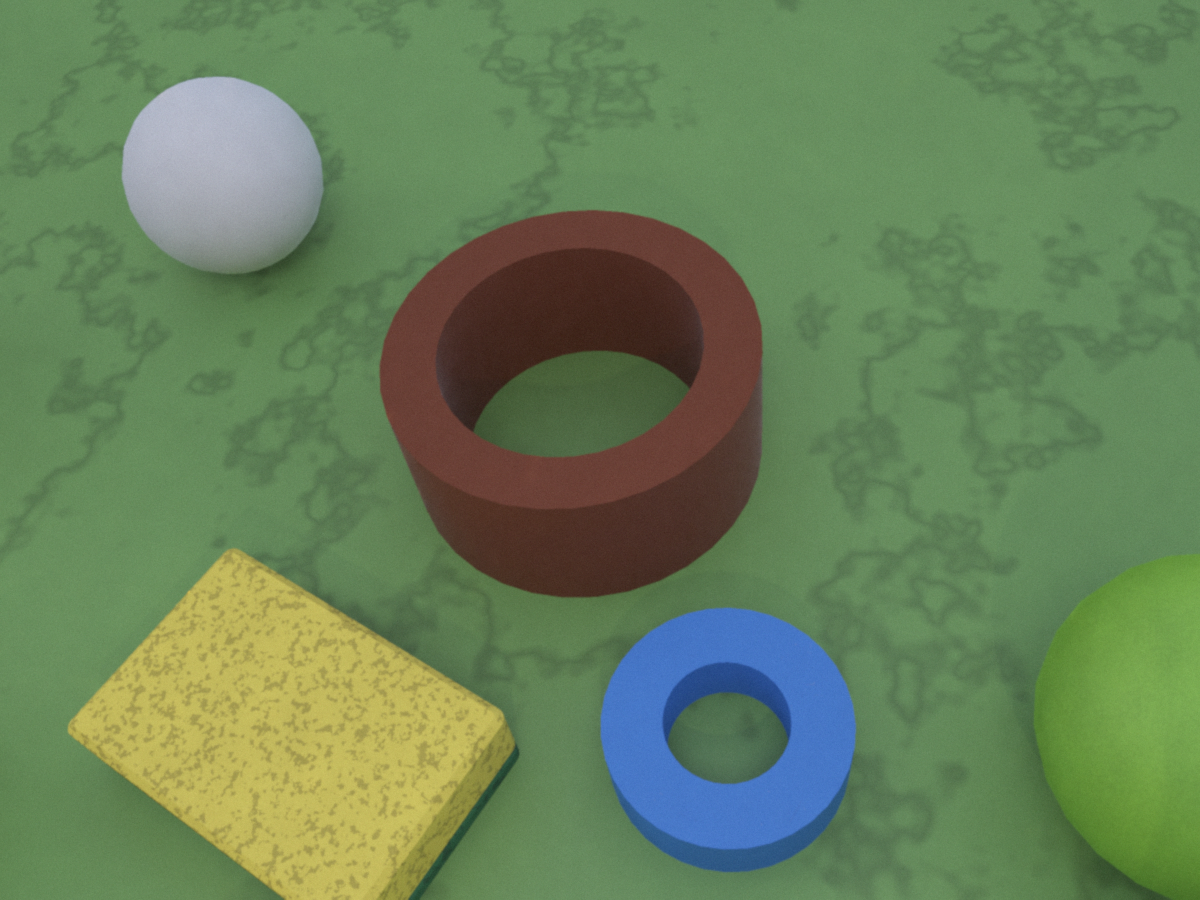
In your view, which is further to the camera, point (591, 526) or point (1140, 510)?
point (1140, 510)

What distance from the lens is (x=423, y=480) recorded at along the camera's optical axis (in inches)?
12.86

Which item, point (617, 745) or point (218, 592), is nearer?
point (617, 745)

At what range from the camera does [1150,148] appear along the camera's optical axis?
16.56 inches

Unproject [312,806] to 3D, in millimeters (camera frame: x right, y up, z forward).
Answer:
(-69, -86, 287)

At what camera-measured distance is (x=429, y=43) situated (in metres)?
0.501

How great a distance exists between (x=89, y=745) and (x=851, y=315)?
260 millimetres

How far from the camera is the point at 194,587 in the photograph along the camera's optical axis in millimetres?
326

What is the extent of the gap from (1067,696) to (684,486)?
10.5 cm

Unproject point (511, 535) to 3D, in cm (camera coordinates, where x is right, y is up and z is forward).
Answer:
(-2.4, -2.3, 31.9)

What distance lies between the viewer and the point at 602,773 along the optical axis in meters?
0.312

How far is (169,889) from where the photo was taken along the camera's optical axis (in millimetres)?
306

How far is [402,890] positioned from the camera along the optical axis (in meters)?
0.285

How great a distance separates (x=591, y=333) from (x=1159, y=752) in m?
0.213

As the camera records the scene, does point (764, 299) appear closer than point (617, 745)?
No

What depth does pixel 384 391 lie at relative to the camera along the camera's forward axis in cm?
33.2

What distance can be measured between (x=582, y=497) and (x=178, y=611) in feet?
0.379
